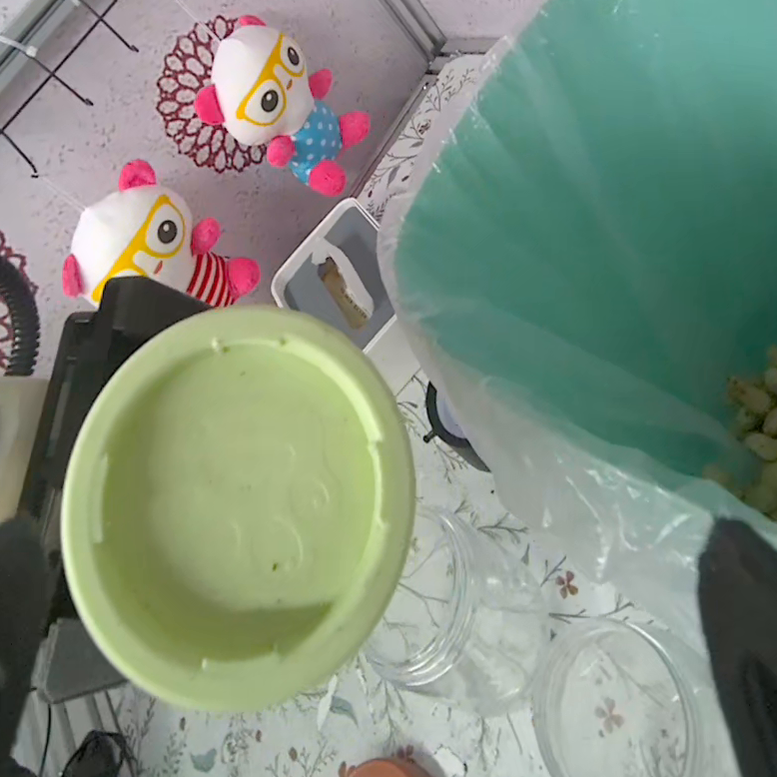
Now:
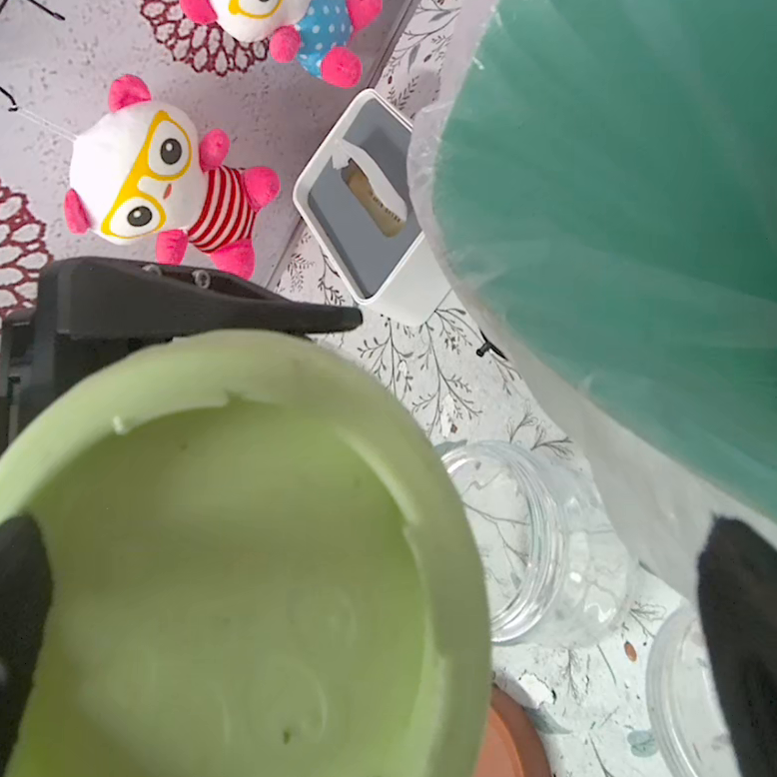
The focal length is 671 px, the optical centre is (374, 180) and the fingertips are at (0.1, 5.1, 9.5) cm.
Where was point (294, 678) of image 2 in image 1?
[284, 531]
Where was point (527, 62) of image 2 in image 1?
[474, 172]
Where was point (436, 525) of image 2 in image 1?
[392, 441]
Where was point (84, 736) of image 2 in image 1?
[143, 541]
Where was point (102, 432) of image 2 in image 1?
[200, 350]
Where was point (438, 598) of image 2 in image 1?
[386, 487]
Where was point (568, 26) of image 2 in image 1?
[506, 151]
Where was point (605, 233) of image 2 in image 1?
[529, 309]
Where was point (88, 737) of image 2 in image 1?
[145, 542]
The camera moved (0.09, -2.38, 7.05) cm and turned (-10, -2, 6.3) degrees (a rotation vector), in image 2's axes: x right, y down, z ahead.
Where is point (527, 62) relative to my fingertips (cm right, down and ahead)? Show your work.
In image 1: (474, 172)
Lens distortion: small
Without the rotation = (474, 172) rotated by (10, 2, -6.3) degrees = (492, 41)
Parallax in x = 492 − 527 = -35 px
Pixels from centre = 492 − 374 = 118 px
Depth = (focal length × move right − pixels from centre × move ahead) ÷ parallax = (671 × 0.09 − 118 × 7.05) ÷ (-35) = (60.39 − 831.9) ÷ (-35) = -771.51 ÷ (-35) = 22.0 cm
Right of the camera ≈ 5.0 cm
Down from the camera ≈ -3.6 cm
From the fingertips = (right, down, depth) − fingertips = (5.0, -3.6, 22.0) − (0.1, 5.1, 9.5) = (4.9, -8.7, 12.5) cm
If I closed now, would that point be between the fingertips? no
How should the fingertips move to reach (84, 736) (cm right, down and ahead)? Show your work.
In image 1: (143, 541)
Lens distortion: small
Without the rotation = (143, 541) rotated by (10, 2, -6.3) degrees = (216, 418)
Parallax in y = 418 − 736 = -318 px
Pixels from centre = 418 − 180 = 238 px
Depth = (focal length × move down − pixels from centre × move ahead) ÷ parallax = (671 × (-2.38) − 238 × 7.05) ÷ (-318) = (-1596.98 − 1677.9) ÷ (-318) = -3274.88 ÷ (-318) = 10.3 cm
Right of the camera ≈ -4.5 cm
Down from the camera ≈ 8.0 cm
From the fingertips = (right, down, depth) − fingertips = (-4.5, 8.0, 10.3) − (0.1, 5.1, 9.5) = (-4.6, 2.9, 0.8) cm
If I closed now, would that point be between the fingertips? no
